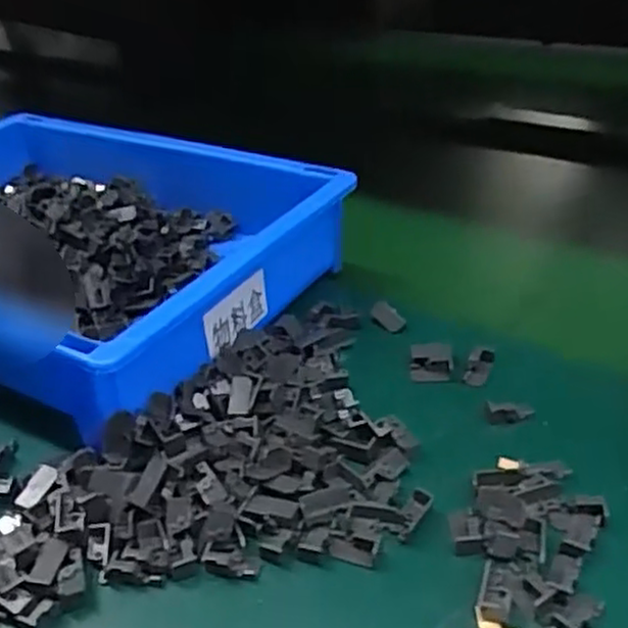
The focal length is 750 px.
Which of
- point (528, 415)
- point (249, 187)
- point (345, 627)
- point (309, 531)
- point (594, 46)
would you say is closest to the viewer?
point (345, 627)

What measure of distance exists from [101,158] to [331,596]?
1.207ft

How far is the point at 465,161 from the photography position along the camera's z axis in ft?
2.258

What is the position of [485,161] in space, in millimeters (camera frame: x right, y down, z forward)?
(156, -138, 676)

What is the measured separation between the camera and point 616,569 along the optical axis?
294mm

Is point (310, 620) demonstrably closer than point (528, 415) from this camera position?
Yes

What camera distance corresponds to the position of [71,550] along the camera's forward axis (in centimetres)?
30.4

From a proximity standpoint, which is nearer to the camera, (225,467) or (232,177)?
(225,467)

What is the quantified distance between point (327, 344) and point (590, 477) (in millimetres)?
150

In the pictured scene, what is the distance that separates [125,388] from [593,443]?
8.39 inches

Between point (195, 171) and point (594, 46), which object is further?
point (594, 46)

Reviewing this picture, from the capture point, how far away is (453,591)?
28.5 cm

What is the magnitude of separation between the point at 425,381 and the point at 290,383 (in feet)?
0.227

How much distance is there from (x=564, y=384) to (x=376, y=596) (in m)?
0.149

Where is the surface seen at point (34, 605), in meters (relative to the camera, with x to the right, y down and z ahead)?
(-0.106, 0.110, 0.285)

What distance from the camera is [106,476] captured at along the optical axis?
32.9 centimetres

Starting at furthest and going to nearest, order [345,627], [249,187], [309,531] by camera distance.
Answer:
[249,187], [309,531], [345,627]

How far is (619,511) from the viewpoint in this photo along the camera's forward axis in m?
0.312

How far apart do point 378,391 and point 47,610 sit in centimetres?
17.8

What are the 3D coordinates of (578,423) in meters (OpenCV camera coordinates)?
(0.124, 0.051, 0.350)

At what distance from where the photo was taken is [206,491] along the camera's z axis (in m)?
0.322

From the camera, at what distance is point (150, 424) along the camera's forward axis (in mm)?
338

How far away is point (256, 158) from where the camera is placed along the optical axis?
0.475m
